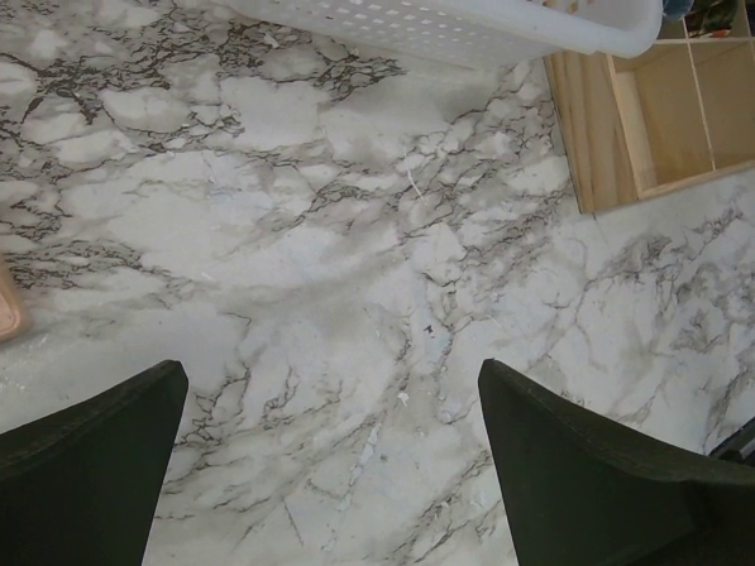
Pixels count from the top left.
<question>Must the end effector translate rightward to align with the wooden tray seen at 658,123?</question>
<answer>yes</answer>
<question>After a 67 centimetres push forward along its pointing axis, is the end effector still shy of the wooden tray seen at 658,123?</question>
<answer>no</answer>
